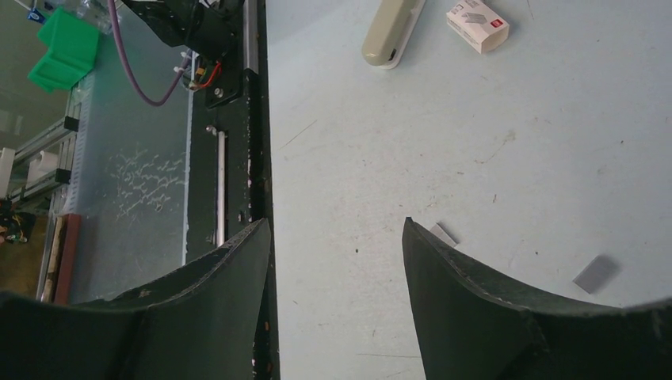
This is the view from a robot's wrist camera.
**Question:** how far is the spot at (433, 254) from the spot at (315, 222) in real life
Roughly is fine.
**Answer:** About 28 cm

**Question:** how far is the spot at (211, 239) from the spot at (302, 76) in real life
Roughly is fine.
**Answer:** About 24 cm

**Question:** how far is the spot at (73, 82) from the spot at (32, 223) in real life
Roughly is fine.
**Answer:** About 34 cm

**Question:** Report the depth difference of the spot at (302, 76) with respect to the spot at (433, 254). Roughly is fine.
**Answer:** About 33 cm

**Question:** From where this photo was taken, how far away is the spot at (583, 256)? Roughly is fine.
**Answer:** About 25 cm

**Question:** Depth reading at the spot at (315, 222)? Roughly is fine.
**Answer:** About 38 cm

